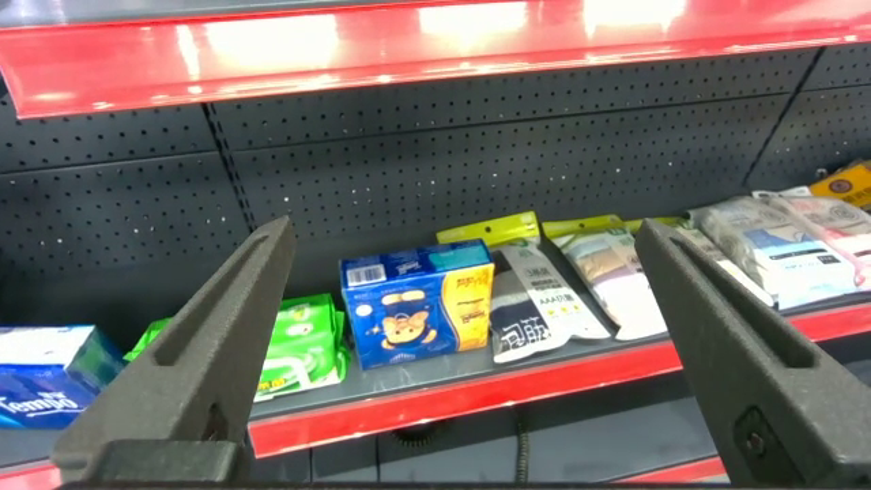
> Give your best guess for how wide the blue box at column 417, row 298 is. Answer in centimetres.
15.6
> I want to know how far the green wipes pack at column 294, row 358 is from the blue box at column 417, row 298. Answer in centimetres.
14.2
